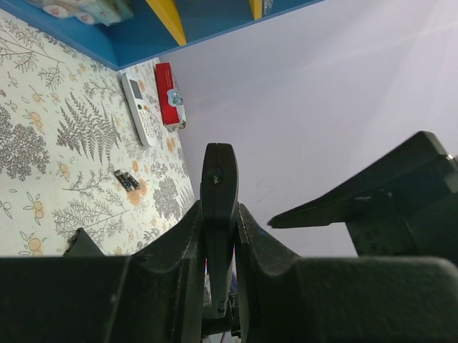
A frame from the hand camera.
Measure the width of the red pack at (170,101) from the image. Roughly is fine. About 6 centimetres
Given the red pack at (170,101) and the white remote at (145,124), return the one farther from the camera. The red pack
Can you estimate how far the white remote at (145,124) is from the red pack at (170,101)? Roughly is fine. About 22 centimetres
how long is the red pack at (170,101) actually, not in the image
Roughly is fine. About 19 centimetres
